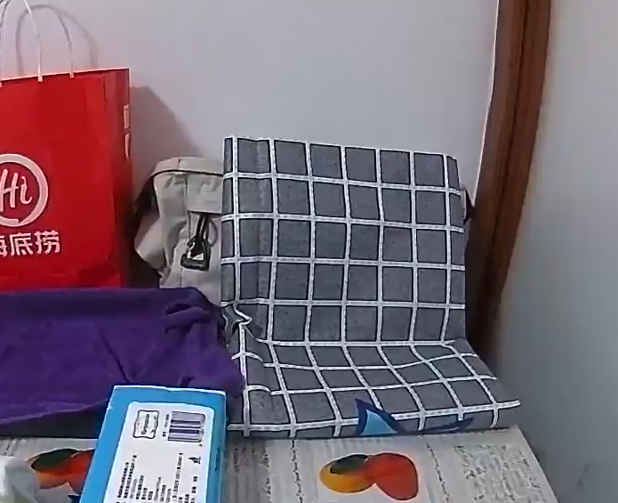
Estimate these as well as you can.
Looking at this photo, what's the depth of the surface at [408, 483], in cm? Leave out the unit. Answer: 41.3
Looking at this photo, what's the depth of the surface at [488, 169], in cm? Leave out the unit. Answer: 74.8
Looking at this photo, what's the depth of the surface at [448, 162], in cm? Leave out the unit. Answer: 61.0
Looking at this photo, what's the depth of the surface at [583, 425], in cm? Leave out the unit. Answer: 56.9
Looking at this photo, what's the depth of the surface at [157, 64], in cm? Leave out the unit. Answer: 63.4
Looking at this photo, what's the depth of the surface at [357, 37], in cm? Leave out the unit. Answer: 67.1
